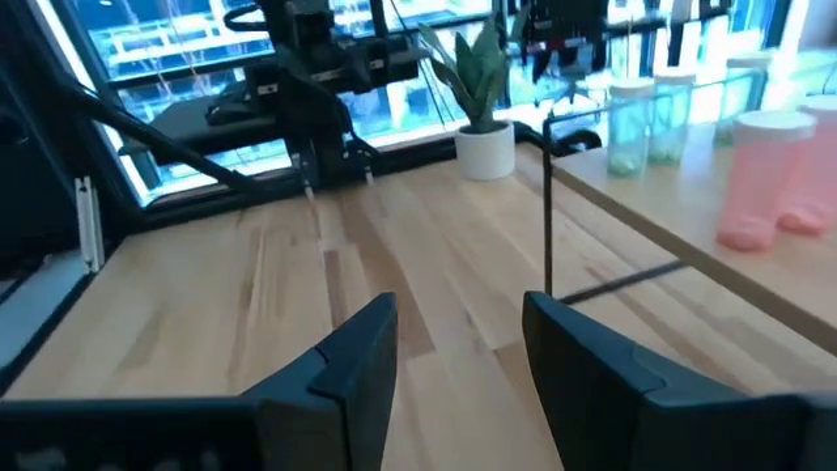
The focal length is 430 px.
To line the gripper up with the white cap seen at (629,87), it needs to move 11.4 centimetres to the right.
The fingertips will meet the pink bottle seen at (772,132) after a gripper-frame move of 13.4 centimetres to the right, 3.5 centimetres up and 8.5 centimetres forward.
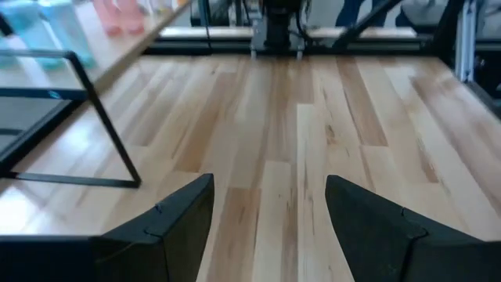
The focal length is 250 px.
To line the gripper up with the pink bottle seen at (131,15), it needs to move 17.6 centimetres to the left.
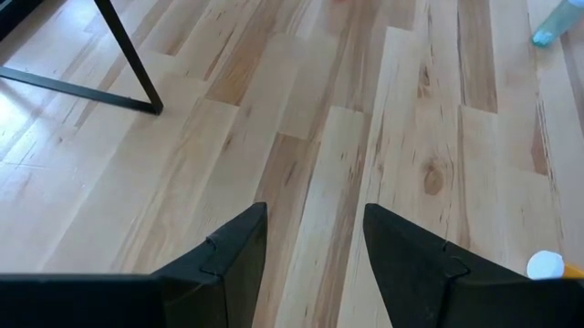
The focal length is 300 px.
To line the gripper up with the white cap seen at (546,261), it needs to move 18.5 centimetres to the right.
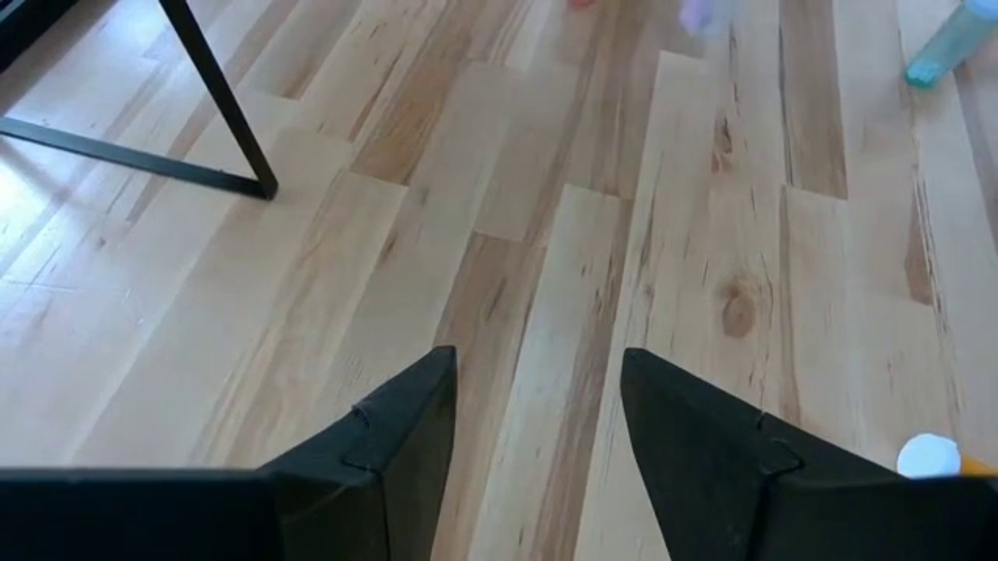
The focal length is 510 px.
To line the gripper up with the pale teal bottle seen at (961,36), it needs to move 29.4 centimetres to the right.
